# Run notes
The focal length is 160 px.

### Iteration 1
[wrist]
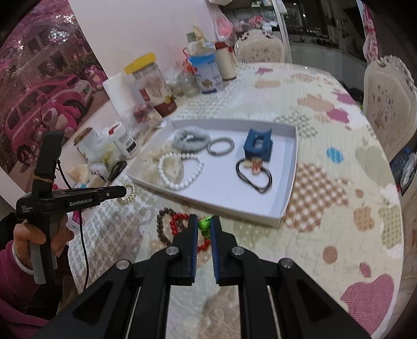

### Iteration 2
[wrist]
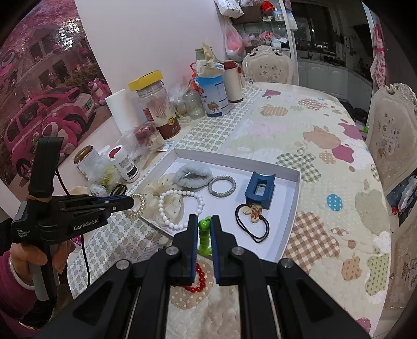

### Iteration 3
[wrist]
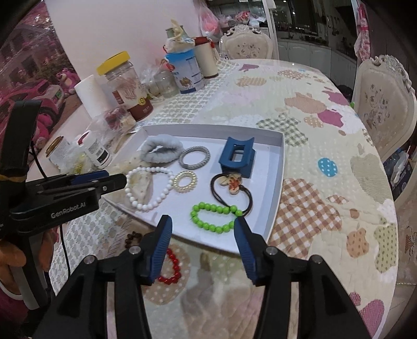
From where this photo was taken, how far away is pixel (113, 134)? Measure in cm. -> 42.2 cm
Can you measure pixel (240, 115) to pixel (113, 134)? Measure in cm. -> 36.8 cm
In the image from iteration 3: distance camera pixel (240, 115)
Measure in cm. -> 35.9 cm
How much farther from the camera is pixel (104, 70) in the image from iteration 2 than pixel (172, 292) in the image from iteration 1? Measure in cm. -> 21.4 cm
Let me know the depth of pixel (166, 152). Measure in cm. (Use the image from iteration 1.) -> 34.8 cm
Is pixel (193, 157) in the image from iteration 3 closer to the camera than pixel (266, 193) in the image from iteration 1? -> no
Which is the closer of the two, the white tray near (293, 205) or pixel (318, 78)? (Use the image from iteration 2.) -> the white tray near (293, 205)
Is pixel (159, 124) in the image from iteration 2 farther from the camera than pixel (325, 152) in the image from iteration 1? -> yes
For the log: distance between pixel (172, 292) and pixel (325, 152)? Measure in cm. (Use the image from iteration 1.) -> 36.3 cm
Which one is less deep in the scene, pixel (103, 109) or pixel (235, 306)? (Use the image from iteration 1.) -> pixel (235, 306)
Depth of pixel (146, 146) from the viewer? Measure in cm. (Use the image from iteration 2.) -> 49.1 cm
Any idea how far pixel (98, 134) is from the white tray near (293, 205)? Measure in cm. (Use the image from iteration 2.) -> 60.7 cm
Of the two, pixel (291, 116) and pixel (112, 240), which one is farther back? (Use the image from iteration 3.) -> pixel (291, 116)
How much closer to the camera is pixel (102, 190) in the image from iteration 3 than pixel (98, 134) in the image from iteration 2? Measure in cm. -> 32.2 cm
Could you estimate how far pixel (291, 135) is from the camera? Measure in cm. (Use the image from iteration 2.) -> 40.4 cm
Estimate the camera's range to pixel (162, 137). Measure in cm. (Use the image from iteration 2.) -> 52.0 cm
